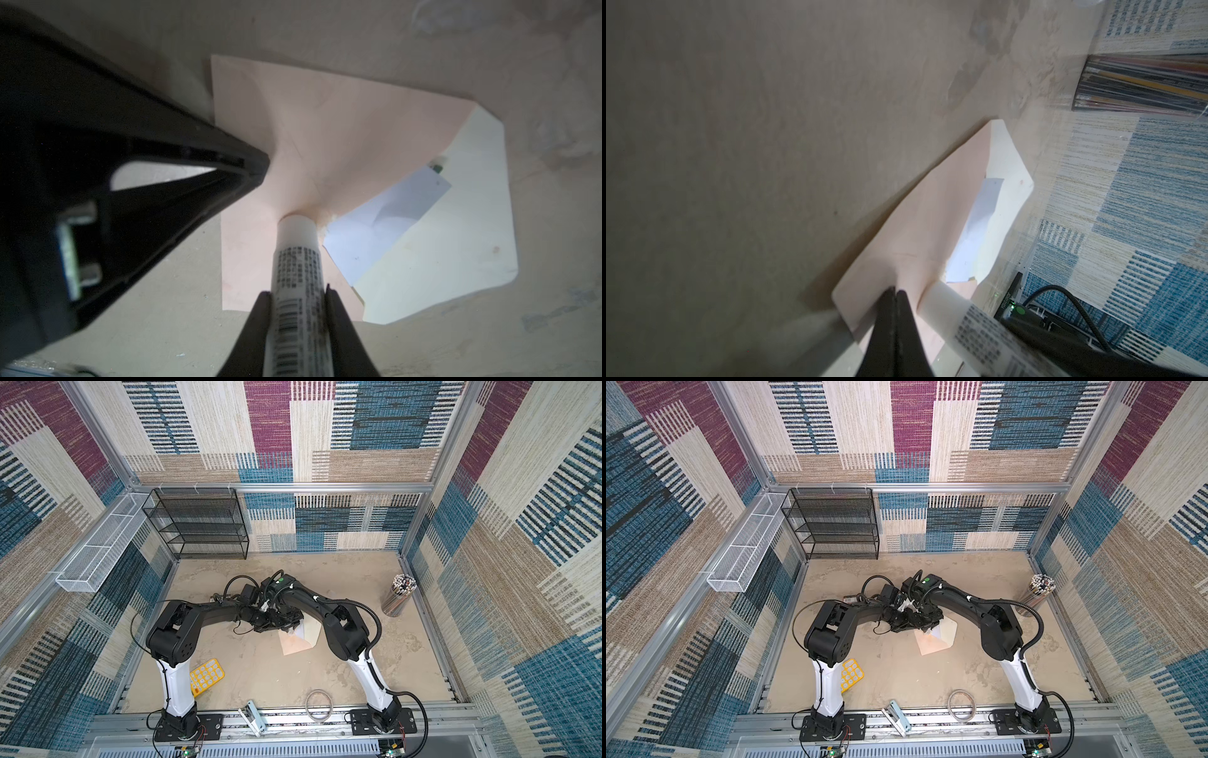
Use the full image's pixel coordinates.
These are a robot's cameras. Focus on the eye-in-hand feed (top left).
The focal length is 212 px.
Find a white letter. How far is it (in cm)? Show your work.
Position in the image: (374, 236)
Opposite edges: (336, 260), (432, 167)
Span in the image = √((432 − 336)² + (260 − 167)²) = 134 px
True span ≈ 7.6 cm
Distance = focal length × true span / span in the image = 212 × 7.6 / 134 = 12.0 cm
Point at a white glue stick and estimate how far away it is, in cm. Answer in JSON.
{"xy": [297, 258], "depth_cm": 9.3}
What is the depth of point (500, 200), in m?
0.122
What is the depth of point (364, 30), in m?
0.083
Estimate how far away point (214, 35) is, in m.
0.083
